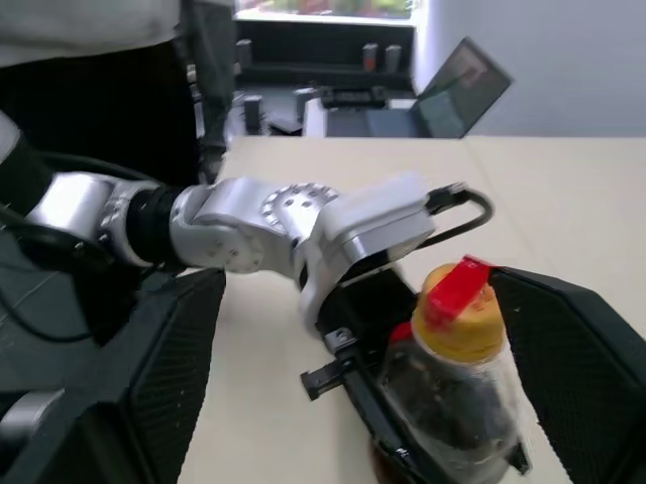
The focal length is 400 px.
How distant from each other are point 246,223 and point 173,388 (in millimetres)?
181

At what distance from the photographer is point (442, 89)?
908 mm

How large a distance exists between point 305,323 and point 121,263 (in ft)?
0.530

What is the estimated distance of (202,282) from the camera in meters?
0.087

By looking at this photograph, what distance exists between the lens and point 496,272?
0.335 ft

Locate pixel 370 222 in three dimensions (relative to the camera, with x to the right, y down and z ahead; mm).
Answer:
(20, -8, 154)

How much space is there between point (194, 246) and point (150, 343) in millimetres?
209

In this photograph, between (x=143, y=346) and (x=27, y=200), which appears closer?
(x=143, y=346)

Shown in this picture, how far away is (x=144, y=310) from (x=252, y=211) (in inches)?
7.17

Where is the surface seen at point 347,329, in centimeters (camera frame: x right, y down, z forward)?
(1.4, 4.2, 19.1)

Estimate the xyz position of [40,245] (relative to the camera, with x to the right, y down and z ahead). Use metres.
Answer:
(-0.185, 0.002, 0.260)

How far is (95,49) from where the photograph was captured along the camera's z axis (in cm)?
55.5

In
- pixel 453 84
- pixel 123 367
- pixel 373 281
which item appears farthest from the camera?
pixel 453 84

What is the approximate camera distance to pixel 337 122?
0.946 metres

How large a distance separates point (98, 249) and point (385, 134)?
29.28 inches

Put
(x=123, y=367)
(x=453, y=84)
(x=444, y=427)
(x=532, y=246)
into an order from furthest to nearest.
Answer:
(x=453, y=84), (x=532, y=246), (x=444, y=427), (x=123, y=367)

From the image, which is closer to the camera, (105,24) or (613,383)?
(613,383)

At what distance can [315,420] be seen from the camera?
30.4cm

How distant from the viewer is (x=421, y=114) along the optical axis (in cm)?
94.2

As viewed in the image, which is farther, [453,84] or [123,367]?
[453,84]

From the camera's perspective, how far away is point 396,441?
16.0 cm

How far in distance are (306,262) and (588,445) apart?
0.161 metres

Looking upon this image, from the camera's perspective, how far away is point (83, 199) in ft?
0.909
